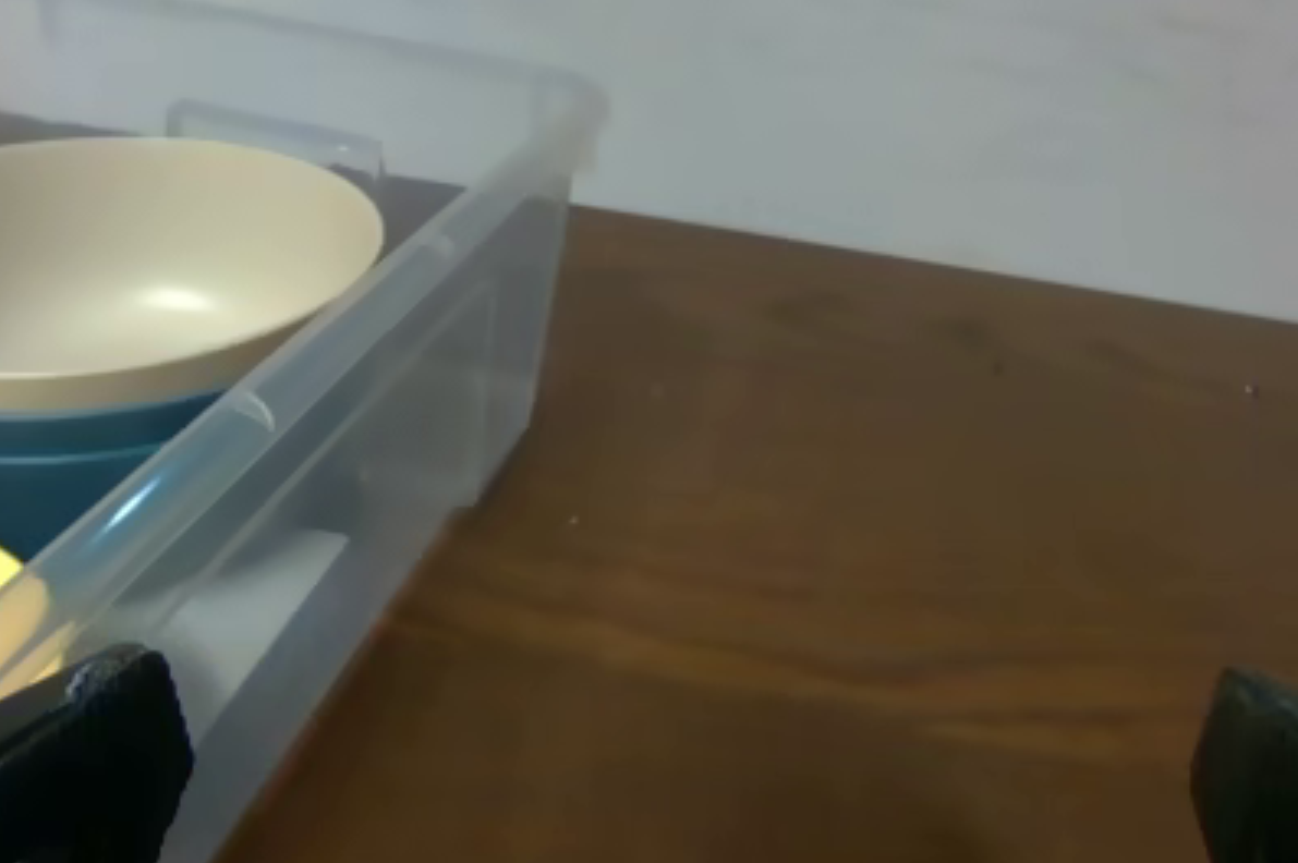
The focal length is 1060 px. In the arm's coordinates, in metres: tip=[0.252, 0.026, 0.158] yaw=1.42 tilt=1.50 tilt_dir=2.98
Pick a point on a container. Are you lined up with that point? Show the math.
Container: at (47, 50)
Where the gripper would land, going straight down: below the image
Error right in the image ~ -0.251 m
Error up in the image ~ 0.362 m
Image right, in the arm's axes = (cos(yaw), sin(yaw)) = (cos(1.42), sin(1.42)) = (0.150, 0.989)
Image up, in the arm's axes = (-sin(yaw), cos(yaw)) = (-0.989, 0.150)
Move = error right * image right + error up * image up = -0.251 * (0.150, 0.989) + 0.362 * (-0.989, 0.150) = (-0.396, -0.194) m
New position = tip + move = (0.252, 0.026) + (-0.396, -0.194) = (-0.144, -0.168) m
Distance to move = sqrt((-0.396)**2 + (-0.194)**2) = 0.441 m
Lined up (within 0.02 m)? 0.441 >= 0.02, so no
